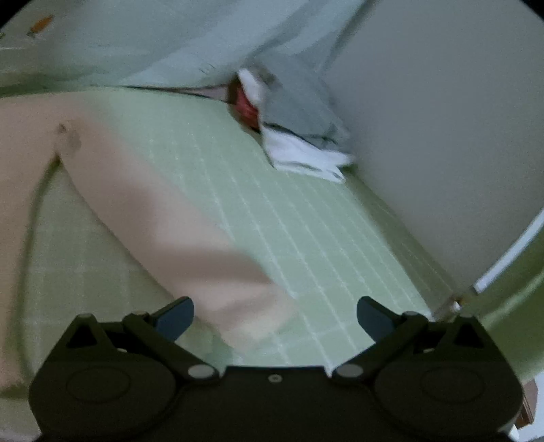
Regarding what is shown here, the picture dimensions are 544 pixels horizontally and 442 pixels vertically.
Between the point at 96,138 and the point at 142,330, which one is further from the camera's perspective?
the point at 96,138

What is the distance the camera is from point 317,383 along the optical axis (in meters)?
0.051

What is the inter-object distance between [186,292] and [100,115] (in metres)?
0.369

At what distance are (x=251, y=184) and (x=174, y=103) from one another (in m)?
0.312

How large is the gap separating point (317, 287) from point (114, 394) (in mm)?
233

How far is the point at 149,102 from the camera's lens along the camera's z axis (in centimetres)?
42.7

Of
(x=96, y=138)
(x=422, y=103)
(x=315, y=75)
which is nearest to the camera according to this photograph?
(x=96, y=138)

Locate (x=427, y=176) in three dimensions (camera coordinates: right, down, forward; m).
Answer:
(0.302, -0.122, 0.440)

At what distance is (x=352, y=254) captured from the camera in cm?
33.0

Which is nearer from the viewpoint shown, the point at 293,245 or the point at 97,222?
the point at 97,222

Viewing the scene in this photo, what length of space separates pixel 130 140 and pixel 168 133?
0.242 ft

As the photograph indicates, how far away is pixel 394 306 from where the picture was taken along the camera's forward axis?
288 mm

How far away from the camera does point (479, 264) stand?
0.358 metres

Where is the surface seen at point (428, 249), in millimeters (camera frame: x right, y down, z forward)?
(304, 26, 450)

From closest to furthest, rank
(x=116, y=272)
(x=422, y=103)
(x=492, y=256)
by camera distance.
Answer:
(x=116, y=272)
(x=492, y=256)
(x=422, y=103)

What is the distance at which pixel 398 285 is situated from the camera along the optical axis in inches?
12.84

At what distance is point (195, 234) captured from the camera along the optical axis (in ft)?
0.776

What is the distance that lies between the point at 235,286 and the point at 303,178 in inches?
10.95

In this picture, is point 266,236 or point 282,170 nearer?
point 266,236

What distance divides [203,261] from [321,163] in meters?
0.322

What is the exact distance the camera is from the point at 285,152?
0.419 metres

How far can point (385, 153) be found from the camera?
1.690 ft

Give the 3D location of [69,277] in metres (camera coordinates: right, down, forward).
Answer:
(-0.161, 0.032, 0.145)
